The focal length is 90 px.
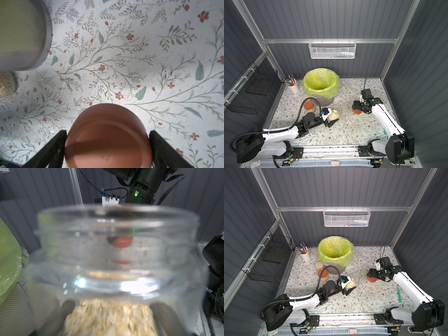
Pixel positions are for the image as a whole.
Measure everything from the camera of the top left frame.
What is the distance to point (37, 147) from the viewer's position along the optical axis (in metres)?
0.324

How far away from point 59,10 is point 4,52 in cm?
16.3

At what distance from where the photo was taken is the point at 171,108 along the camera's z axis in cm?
20.2

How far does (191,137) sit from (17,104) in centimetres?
52.3

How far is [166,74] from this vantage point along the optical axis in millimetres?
198

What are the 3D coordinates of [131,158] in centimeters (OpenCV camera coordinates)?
(1.6, 5.8, 8.1)

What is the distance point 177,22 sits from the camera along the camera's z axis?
0.605 ft

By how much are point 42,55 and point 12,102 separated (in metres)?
0.238

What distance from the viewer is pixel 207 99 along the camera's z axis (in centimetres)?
18.4

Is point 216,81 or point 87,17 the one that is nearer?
point 216,81

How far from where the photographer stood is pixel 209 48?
176 mm

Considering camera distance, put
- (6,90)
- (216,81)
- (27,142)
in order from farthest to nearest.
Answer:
(27,142)
(6,90)
(216,81)

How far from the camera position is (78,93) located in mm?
259

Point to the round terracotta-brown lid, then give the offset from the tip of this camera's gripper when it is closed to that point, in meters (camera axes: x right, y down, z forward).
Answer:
(108, 139), offset (0.000, -0.006, -0.017)

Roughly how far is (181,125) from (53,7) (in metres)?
0.415

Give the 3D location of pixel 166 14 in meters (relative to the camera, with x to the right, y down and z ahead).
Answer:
(0.108, -0.127, 0.188)

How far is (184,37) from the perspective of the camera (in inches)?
7.24

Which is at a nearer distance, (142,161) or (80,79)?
(142,161)
